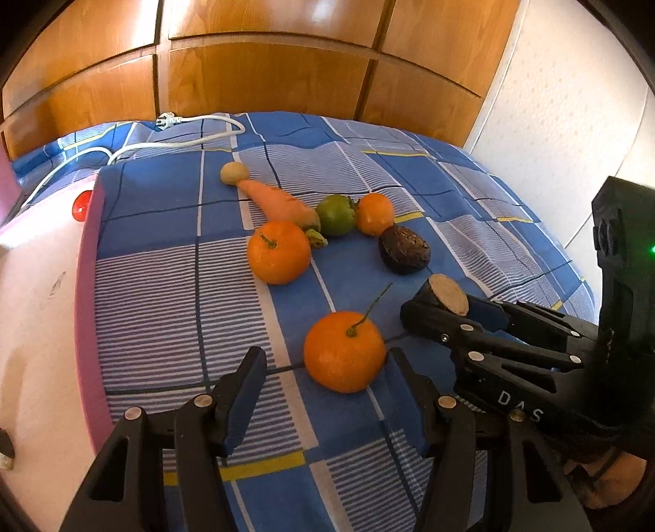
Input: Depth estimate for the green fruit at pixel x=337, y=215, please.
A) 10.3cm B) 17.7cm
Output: B
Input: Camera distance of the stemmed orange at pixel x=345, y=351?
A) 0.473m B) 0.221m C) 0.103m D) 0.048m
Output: C
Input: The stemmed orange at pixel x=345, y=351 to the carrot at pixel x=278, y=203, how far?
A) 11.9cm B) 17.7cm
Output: A
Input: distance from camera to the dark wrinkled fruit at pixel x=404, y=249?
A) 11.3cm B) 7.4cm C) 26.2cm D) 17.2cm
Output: D
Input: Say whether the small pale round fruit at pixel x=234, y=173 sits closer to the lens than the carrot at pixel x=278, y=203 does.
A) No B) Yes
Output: A
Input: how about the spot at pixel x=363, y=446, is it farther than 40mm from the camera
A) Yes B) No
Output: A
